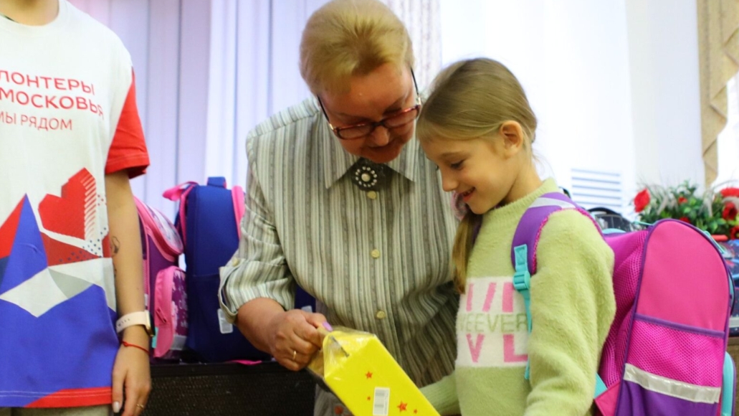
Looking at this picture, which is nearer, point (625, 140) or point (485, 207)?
point (485, 207)

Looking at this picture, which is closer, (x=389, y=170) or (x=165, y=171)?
(x=389, y=170)

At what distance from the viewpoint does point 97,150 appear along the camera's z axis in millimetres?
1333

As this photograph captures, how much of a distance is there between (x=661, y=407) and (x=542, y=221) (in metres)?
0.30

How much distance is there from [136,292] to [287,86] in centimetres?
370

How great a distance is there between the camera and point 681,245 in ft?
4.49

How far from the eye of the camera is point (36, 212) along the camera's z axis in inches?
49.1

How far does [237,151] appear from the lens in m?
4.98

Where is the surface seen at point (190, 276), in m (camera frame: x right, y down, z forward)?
(-0.38, 0.14, 2.02)

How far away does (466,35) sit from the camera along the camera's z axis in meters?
5.03

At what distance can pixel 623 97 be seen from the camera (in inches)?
235

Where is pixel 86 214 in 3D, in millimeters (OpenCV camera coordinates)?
(-393, 8, 1318)

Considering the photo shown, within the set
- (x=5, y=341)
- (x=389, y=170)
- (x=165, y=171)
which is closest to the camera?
(x=5, y=341)

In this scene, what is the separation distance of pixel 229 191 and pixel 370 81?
0.86 meters

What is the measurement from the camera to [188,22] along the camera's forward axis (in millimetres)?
5536

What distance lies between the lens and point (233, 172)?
16.3 feet

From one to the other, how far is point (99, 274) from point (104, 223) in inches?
3.1

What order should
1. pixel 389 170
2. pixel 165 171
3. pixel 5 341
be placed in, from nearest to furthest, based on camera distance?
pixel 5 341 → pixel 389 170 → pixel 165 171

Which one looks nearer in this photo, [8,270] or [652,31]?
[8,270]

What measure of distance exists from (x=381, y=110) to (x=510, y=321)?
1.11ft

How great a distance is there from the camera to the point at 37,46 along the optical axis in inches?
50.7

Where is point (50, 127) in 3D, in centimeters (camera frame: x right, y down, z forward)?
(-43, -11, 127)

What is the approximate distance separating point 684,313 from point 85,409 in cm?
83
